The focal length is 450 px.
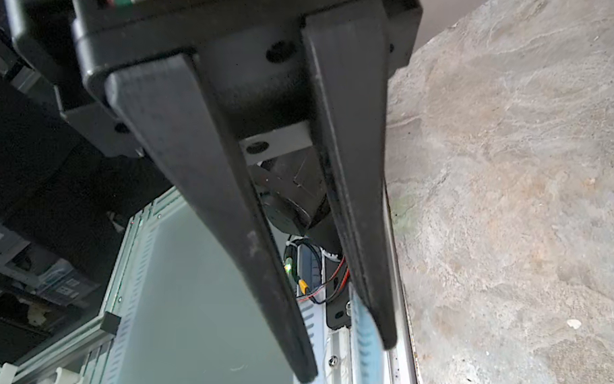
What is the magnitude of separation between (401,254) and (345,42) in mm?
357

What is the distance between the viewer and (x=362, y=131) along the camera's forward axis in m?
0.108

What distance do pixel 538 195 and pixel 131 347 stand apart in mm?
595

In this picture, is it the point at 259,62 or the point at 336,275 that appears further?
the point at 336,275

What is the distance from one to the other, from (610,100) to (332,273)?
11.84 inches

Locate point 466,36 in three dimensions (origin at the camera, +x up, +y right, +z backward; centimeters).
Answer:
(18.0, 20.1, -55.8)

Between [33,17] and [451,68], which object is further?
[451,68]

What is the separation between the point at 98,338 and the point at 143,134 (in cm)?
76.1

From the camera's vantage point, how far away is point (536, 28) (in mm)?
479

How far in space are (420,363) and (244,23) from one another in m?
0.327

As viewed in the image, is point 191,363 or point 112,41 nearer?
point 112,41

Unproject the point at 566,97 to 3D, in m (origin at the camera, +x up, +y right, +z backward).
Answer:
(0.083, 0.246, -0.404)

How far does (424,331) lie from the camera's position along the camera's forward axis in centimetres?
37.7

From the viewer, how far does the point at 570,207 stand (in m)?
0.343

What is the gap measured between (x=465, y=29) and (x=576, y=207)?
0.992ft

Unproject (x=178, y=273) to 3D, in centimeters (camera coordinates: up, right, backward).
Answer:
(-11.9, -19.0, -72.1)

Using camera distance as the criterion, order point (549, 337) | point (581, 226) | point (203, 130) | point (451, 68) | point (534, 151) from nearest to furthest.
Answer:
1. point (203, 130)
2. point (549, 337)
3. point (581, 226)
4. point (534, 151)
5. point (451, 68)

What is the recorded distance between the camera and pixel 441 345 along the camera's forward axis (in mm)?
358

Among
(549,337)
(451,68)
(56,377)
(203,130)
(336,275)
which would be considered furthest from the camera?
(56,377)

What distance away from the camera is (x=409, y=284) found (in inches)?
16.30

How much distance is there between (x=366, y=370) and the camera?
0.392 meters

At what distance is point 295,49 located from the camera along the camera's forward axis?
0.394 ft

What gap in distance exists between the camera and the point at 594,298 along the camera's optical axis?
0.295 meters
